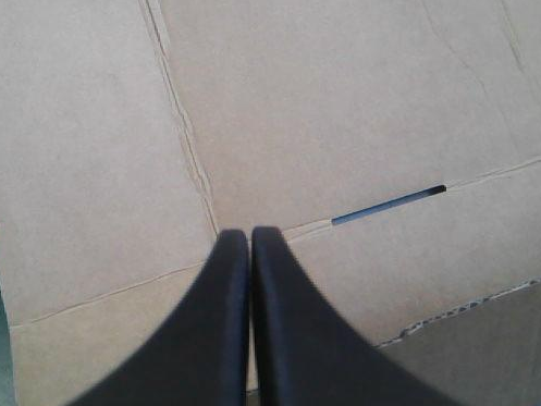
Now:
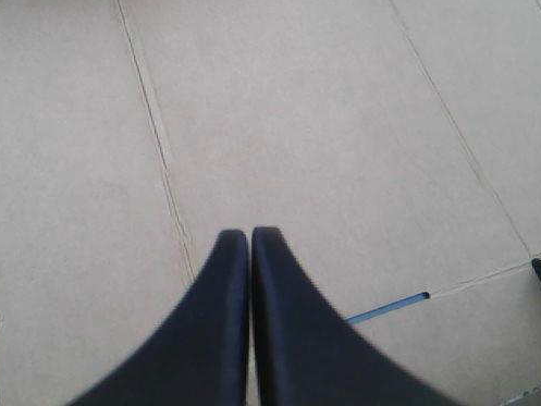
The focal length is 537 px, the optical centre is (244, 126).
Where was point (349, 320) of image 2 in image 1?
[362, 215]
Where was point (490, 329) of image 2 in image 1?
[511, 222]
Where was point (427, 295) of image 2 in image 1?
[443, 188]
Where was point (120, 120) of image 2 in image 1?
[107, 0]
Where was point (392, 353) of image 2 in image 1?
[405, 246]
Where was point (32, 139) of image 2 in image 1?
[10, 24]
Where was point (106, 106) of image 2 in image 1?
out of view
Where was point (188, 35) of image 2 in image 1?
out of view
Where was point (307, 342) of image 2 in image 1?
on the gripper
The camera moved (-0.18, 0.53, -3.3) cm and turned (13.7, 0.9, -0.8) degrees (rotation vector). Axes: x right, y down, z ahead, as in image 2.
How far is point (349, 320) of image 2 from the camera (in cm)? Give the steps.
In image 1: (362, 215)
Lens distortion: small
Corrected for the turn = (362, 215) rotated by (-13.7, -0.9, 0.8) degrees = (359, 356)
Parallax in y = 356 - 320 = 36 px
Pixels from centre = 356 - 126 = 230 px
Depth = (focal length × move down - pixels from centre × move ahead) / parallax = (537 × 0.53 - 230 × (-3.3)) / 36 = (284.61 - (-759)) / 36 = 1043.61 / 36 = 29.0 cm
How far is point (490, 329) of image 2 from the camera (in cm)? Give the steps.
In image 1: (511, 222)
Lens distortion: small
Corrected for the turn = (511, 222) rotated by (-13.7, -0.9, 0.8) degrees = (518, 366)
Parallax in y = 366 - 329 = 37 px
Pixels from centre = 366 - 126 = 240 px
Depth = (focal length × move down - pixels from centre × move ahead) / parallax = (537 × 0.53 - 240 × (-3.3)) / 37 = (284.61 - (-792)) / 37 = 1076.61 / 37 = 29.1 cm
